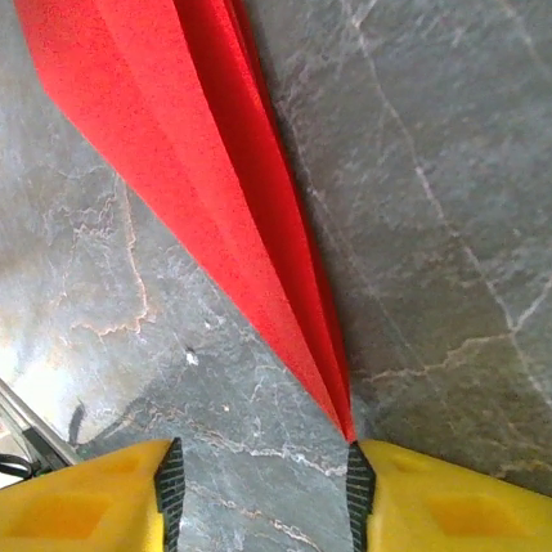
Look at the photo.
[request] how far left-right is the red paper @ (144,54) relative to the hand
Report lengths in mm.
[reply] left by 23 mm
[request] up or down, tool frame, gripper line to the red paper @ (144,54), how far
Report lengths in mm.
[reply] up by 69 mm
